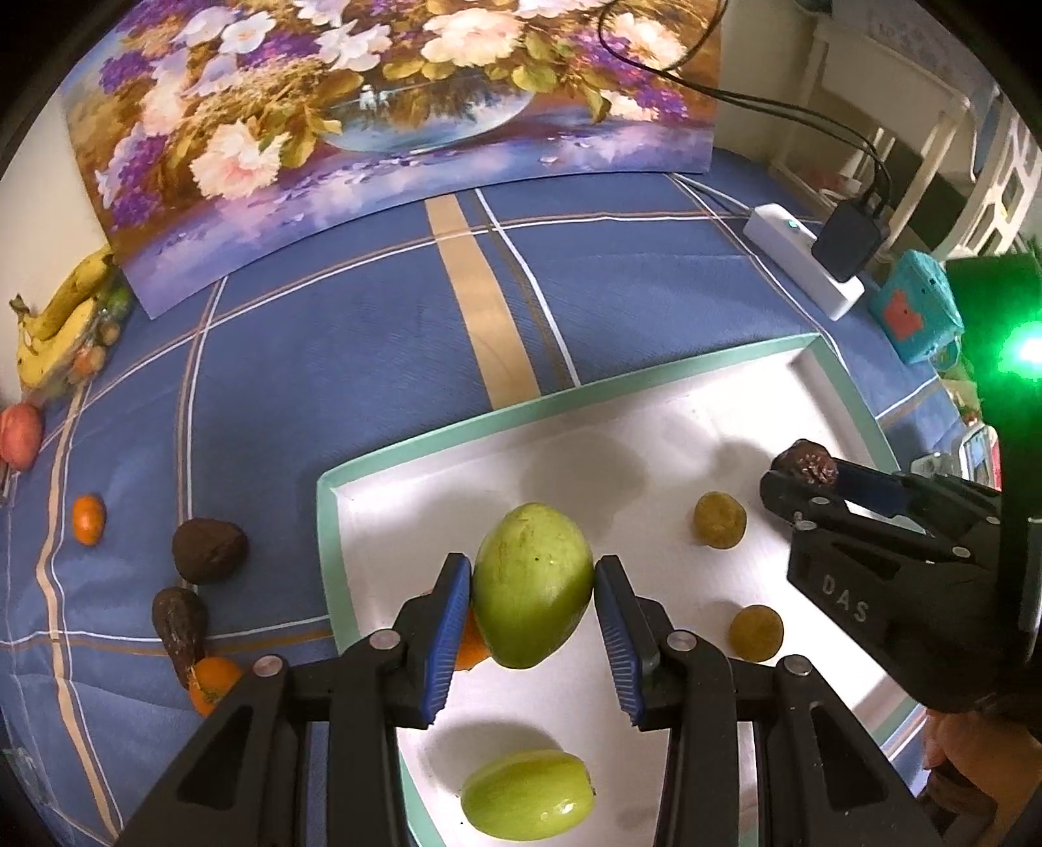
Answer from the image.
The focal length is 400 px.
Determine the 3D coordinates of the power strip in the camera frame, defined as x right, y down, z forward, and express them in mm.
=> [204, -190, 244]
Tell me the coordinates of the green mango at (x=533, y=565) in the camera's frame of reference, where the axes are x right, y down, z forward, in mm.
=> [2, 29, 105]
